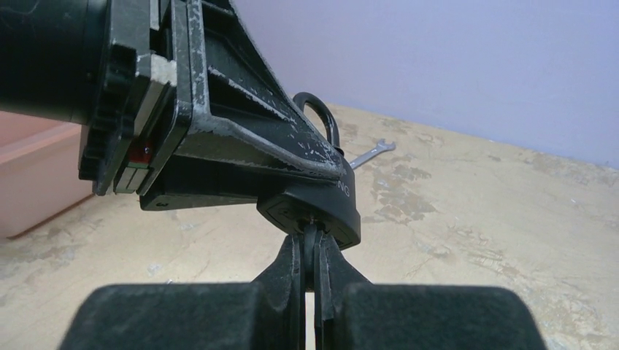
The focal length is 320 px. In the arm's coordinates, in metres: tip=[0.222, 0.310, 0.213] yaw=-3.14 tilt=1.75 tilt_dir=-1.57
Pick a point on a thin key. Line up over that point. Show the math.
Thin key: pixel (311, 235)
Where the gripper would land: below the picture
Error right in the picture ≈ 0.000 m
Error up in the picture ≈ -0.009 m, after correcting for the viewing angle (in raw pixels, the point is above the landing spot)
Picture right, in the arm's axes = (cos(yaw), sin(yaw)) = (cos(-3.14), sin(-3.14)) = (-1.000, -0.002)
Picture up, in the arm's axes = (-sin(yaw), cos(yaw)) = (0.002, -1.000)
Move = error right × picture right + error up × picture up = 0.000 × (-1.000, -0.002) + (-0.009) × (0.002, -1.000) = (0.000, 0.009) m
Target = tip + move = (0.222, 0.310) + (0.000, 0.009) = (0.222, 0.319) m
Length of the move = √(0.000² + 0.009²) = 0.009 m
Lined up before moving (within 0.02 m)? 0.009 < 0.02, so yes
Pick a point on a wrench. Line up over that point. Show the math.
Wrench: pixel (373, 152)
Where the gripper would land: below the picture
Error right in the picture ≈ 0.107 m
Error up in the picture ≈ 0.383 m
Picture right, in the arm's axes = (cos(yaw), sin(yaw)) = (cos(-3.14), sin(-3.14)) = (-1.000, -0.002)
Picture up, in the arm's axes = (-sin(yaw), cos(yaw)) = (0.002, -1.000)
Move = error right × picture right + error up × picture up = 0.107 × (-1.000, -0.002) + 0.383 × (0.002, -1.000) = (-0.106, -0.383) m
Target = tip + move = (0.222, 0.310) + (-0.106, -0.383) = (0.116, -0.073) m
Length of the move = √((-0.106)² + (-0.383)²) = 0.397 m
Lined up before moving (within 0.02 m)? 0.397 ≥ 0.02, so no
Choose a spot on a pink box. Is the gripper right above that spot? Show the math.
Pink box: pixel (36, 175)
Where the gripper would land: below the picture
Error right in the picture ≈ -0.327 m
Error up in the picture ≈ 0.197 m
Picture right, in the arm's axes = (cos(yaw), sin(yaw)) = (cos(-3.14), sin(-3.14)) = (-1.000, -0.002)
Picture up, in the arm's axes = (-sin(yaw), cos(yaw)) = (0.002, -1.000)
Move = error right × picture right + error up × picture up = -0.327 × (-1.000, -0.002) + 0.197 × (0.002, -1.000) = (0.327, -0.196) m
Target = tip + move = (0.222, 0.310) + (0.327, -0.196) = (0.549, 0.114) m
Length of the move = √(0.327² + (-0.196)²) = 0.381 m
Lined up (within 0.02 m)? 0.381 ≥ 0.02, so no
